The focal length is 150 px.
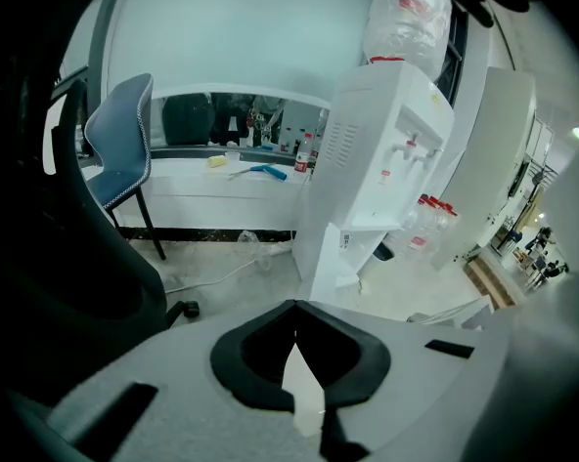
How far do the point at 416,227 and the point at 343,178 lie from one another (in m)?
0.668

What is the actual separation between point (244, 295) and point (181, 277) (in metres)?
0.306

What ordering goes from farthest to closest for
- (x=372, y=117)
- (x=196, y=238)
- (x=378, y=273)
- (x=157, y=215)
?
1. (x=378, y=273)
2. (x=196, y=238)
3. (x=157, y=215)
4. (x=372, y=117)

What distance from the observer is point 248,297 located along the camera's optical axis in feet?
1.944

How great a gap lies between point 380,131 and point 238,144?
1126 millimetres

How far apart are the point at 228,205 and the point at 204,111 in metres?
0.885

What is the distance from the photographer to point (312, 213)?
57.8 centimetres

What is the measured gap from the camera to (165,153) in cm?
66.0

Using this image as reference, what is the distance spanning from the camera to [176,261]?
0.631 metres

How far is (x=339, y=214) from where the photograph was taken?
0.411m

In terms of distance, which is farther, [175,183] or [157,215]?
[157,215]

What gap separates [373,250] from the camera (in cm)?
63.0

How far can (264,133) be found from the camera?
1025mm

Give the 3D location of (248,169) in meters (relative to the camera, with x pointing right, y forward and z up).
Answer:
(-0.189, 0.641, 0.286)

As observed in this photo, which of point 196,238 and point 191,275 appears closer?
point 191,275

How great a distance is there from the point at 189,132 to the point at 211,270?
1097 millimetres

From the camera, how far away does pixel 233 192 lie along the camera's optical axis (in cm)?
63.2

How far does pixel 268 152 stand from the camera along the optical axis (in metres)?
0.838

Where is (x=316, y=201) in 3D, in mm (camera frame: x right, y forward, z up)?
(102, 545, 111)

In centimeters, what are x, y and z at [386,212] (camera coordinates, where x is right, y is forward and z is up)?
(33.9, 45.5, 6.4)

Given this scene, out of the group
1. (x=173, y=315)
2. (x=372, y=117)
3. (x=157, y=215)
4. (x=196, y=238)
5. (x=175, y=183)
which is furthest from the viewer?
(x=196, y=238)

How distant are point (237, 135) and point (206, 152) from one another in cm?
43.4

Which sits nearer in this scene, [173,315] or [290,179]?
[173,315]
